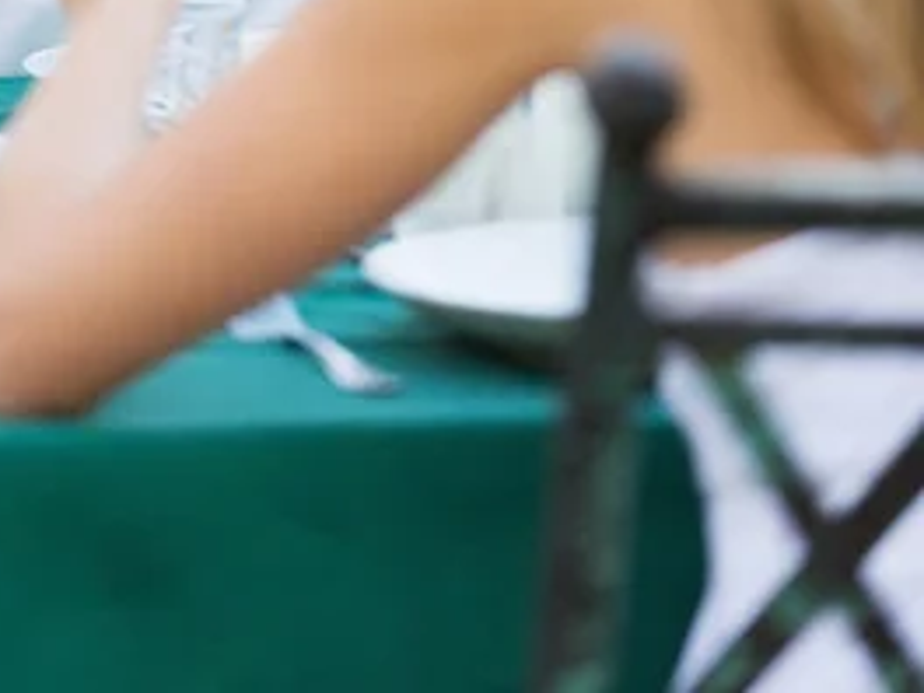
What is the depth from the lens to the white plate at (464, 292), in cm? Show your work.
Edge pixels: (362, 275), (589, 258)
True size across the view ≈ 7.7 cm
Size in pixels = √((589 − 362)² + (275 − 258)²) = 228 px
Focal length ≈ 7880 px
Distance = focal length × true size ÷ size in pixels = 7880 × 7.7 ÷ 228 = 266.1 cm
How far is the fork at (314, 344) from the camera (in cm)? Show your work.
Edge pixels: (243, 314), (397, 388)
True size across the view ≈ 5.7 cm
Size in pixels = √((397 − 243)² + (388 − 314)²) = 171 px
Distance = focal length × true size ÷ size in pixels = 7880 × 5.7 ÷ 171 = 262.7 cm
